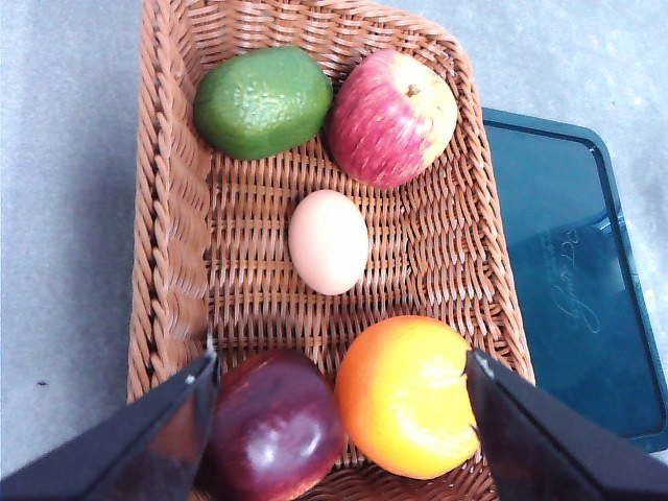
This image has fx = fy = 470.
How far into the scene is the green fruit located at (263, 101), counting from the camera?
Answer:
10 in.
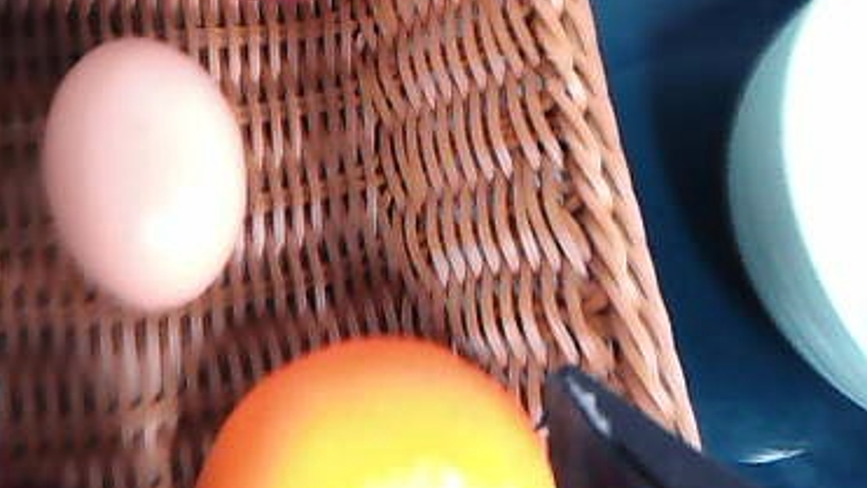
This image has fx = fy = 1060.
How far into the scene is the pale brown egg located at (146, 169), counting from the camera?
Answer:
9 in.
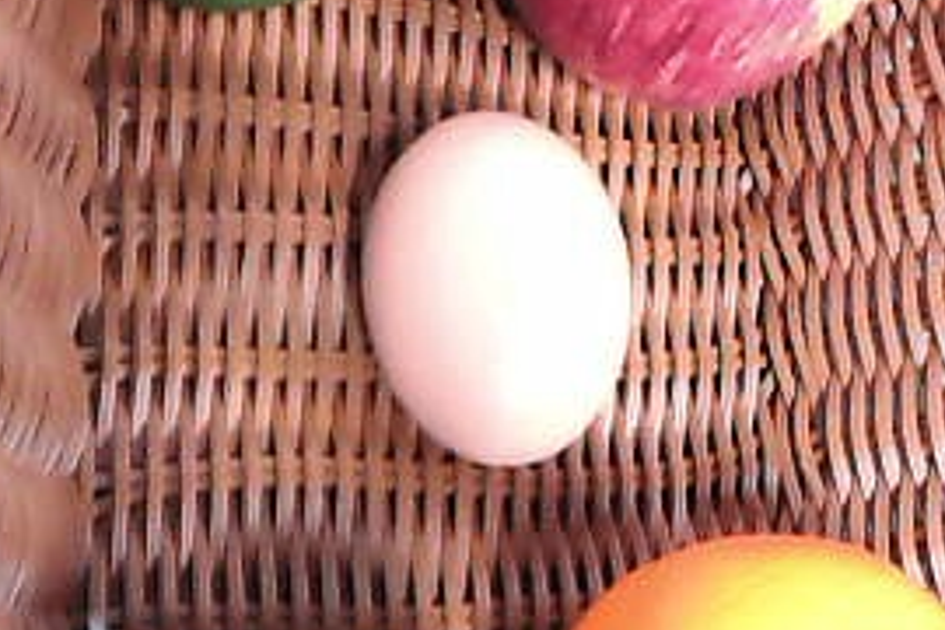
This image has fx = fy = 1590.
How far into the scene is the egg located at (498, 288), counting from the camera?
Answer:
10 in.
